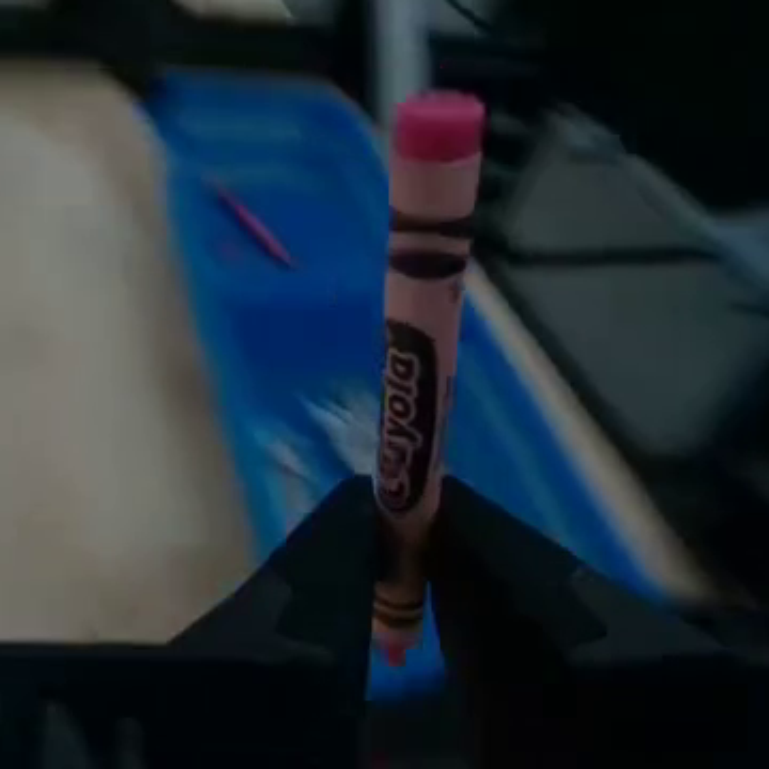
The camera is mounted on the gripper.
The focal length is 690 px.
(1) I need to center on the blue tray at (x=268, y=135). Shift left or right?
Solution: With the gripper as reference, the blue tray at (x=268, y=135) sits to the left.
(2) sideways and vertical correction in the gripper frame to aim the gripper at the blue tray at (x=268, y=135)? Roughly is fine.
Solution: Aligning the claw with the blue tray at (x=268, y=135) in the gripper frame takes 0.05 m left and 0.06 m up.
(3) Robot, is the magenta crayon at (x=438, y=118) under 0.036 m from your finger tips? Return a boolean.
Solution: False
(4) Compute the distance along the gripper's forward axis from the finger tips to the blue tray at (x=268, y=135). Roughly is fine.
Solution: The approach-axis offset between the TCP and the blue tray at (x=268, y=135) is 0.31 m.
